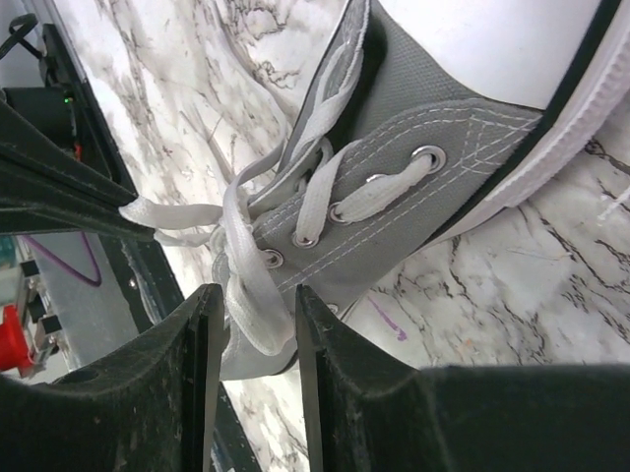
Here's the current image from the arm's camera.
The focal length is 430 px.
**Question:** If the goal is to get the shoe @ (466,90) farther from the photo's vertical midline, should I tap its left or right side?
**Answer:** left

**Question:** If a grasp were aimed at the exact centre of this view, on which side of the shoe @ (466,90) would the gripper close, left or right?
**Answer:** left

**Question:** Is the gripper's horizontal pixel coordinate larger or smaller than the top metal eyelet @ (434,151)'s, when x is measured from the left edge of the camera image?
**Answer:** smaller

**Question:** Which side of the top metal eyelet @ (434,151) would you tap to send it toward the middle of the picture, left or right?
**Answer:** right

